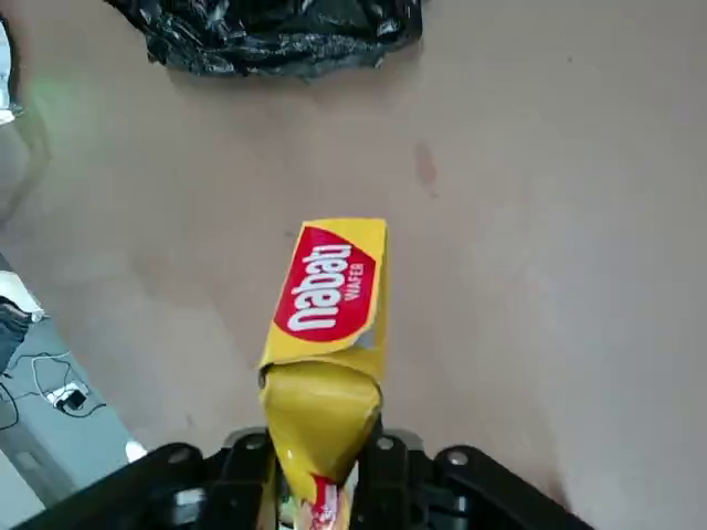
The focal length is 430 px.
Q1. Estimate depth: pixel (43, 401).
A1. 85.9 inches

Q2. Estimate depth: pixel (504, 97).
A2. 19.5 inches

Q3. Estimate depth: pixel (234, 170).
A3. 23.2 inches

